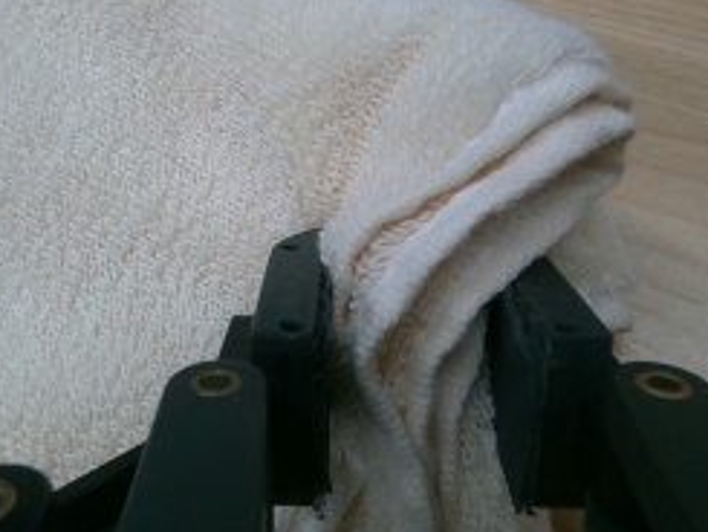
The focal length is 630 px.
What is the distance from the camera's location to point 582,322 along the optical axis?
0.240 ft

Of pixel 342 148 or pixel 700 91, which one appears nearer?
pixel 342 148

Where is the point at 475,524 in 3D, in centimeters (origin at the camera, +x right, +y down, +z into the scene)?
(1.7, 3.6, 8.9)

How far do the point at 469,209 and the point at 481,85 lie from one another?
18 mm

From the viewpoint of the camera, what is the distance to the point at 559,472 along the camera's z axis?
7.6cm

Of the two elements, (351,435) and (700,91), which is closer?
(351,435)

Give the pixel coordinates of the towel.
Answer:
[93,186]

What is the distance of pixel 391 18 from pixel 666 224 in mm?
67

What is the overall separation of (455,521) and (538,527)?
0.012 m

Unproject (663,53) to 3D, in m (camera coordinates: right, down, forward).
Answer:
(0.066, -0.045, 0.132)

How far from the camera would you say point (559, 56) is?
83 mm

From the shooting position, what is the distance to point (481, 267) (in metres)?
0.085

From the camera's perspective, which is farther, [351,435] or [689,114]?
[689,114]

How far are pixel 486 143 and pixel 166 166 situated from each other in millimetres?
52

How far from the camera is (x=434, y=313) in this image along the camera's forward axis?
0.084 metres

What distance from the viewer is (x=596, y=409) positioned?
7.2cm

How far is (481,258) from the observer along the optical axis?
0.085m

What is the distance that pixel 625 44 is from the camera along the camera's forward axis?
13.5 centimetres
